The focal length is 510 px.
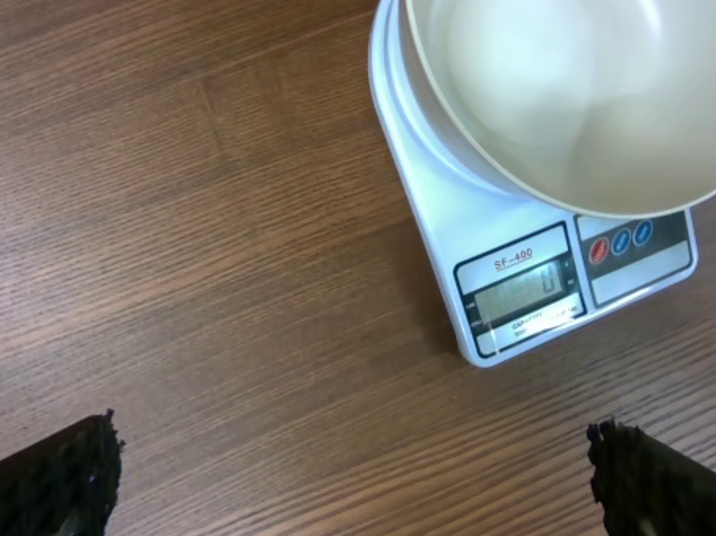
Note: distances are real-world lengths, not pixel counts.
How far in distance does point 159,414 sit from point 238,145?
0.144m

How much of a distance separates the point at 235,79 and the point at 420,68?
0.126 m

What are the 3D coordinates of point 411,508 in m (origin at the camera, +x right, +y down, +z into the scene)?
(0.030, 0.137, 0.288)

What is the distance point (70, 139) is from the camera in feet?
0.818

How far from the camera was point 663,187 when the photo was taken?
206mm

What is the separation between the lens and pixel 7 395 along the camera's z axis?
25.1 cm

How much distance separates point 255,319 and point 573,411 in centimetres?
19.4

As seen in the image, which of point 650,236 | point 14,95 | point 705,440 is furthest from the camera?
point 705,440

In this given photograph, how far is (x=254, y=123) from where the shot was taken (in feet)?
0.860

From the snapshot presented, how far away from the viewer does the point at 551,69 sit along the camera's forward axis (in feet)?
0.806

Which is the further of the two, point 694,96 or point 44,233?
point 44,233

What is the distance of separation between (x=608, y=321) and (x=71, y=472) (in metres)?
0.294

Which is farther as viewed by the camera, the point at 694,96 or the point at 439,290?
the point at 439,290

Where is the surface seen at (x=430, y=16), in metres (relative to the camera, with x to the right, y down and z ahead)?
(0.031, -0.109, 0.219)

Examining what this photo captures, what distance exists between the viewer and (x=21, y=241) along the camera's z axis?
0.814 feet

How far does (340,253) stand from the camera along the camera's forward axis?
0.896 feet

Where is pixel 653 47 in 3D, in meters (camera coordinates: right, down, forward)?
(0.144, -0.107, 0.244)

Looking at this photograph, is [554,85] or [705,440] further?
[705,440]

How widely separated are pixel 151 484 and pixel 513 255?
223 mm

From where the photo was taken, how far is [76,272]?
253 mm

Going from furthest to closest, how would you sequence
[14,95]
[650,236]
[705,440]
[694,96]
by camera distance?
[705,440], [650,236], [14,95], [694,96]

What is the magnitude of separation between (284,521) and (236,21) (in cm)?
26.4

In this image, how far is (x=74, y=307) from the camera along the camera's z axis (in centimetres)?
25.4
